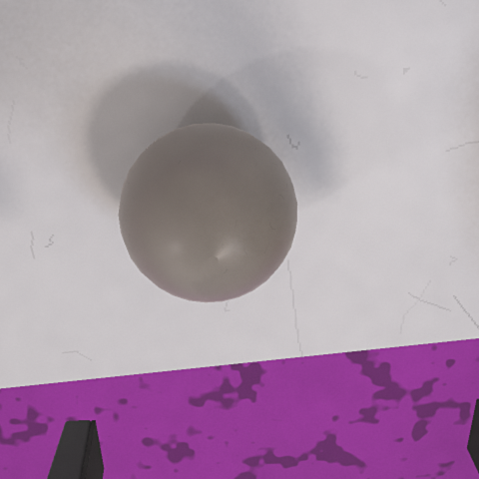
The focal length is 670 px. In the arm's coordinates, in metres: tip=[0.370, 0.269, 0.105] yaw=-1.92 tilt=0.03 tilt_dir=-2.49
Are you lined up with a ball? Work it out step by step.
Ball: pixel (208, 213)
Where the gripper would land: (250, 249)
Error right in the picture ≈ -0.012 m
Error up in the picture ≈ 0.032 m
Picture right, in the arm's axes = (cos(yaw), sin(yaw)) = (cos(-1.92), sin(-1.92)) = (-0.342, -0.940)
Picture up, in the arm's axes = (-sin(yaw), cos(yaw)) = (0.940, -0.342)
Move = error right × picture right + error up × picture up = -0.012 × (-0.342, -0.940) + 0.032 × (0.940, -0.342) = (0.034, 0.000) m
Target = tip + move = (0.370, 0.269) + (0.034, 0.000) = (0.404, 0.269) m
Length of the move = √(0.034² + 0.000²) = 0.034 m
Lined up (within 0.02 m)? 0.034 ≥ 0.02, so no
